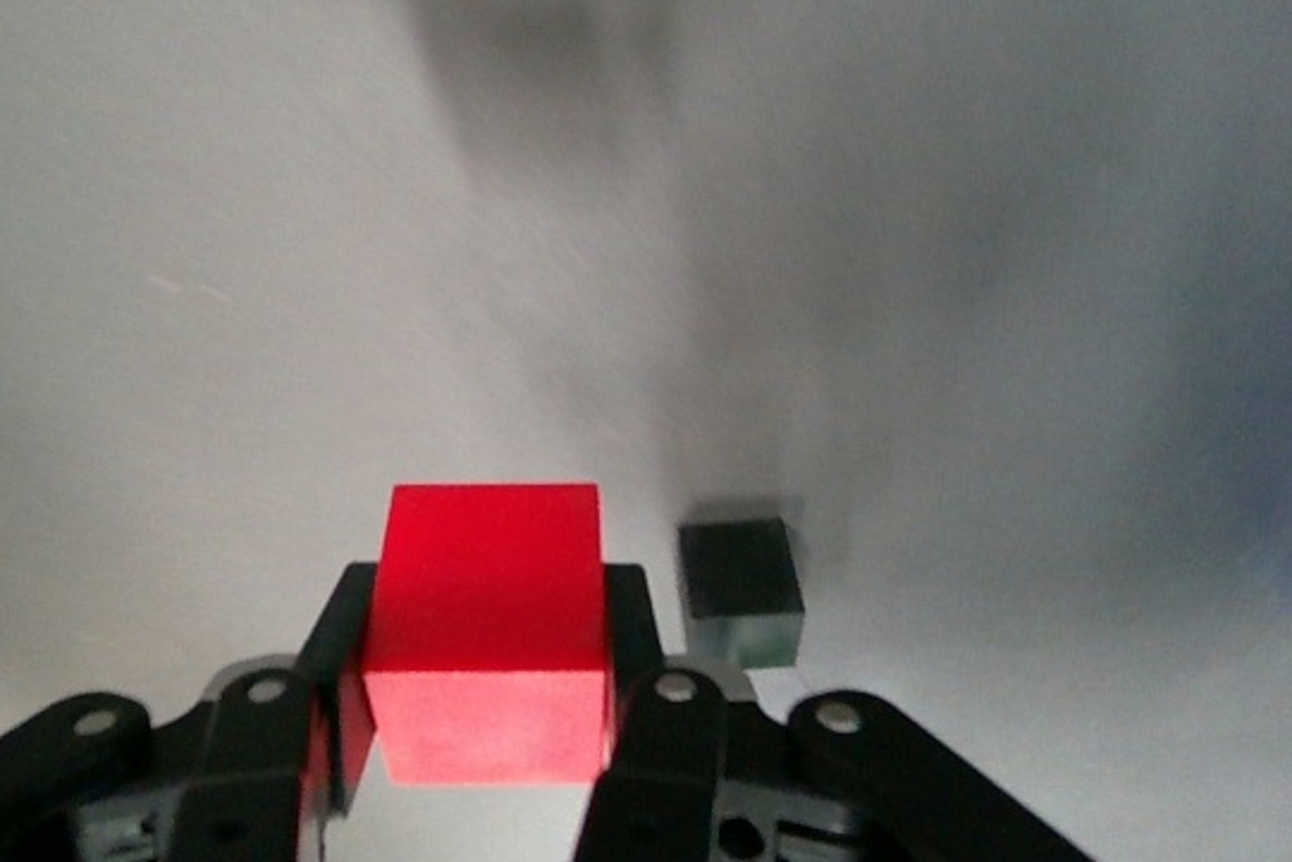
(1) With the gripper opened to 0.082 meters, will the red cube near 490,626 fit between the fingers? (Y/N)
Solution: Y
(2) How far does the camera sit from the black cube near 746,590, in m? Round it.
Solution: 0.29 meters
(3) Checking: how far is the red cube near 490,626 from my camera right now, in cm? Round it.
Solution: 14 centimeters
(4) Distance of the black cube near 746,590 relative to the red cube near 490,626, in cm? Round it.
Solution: 17 centimeters
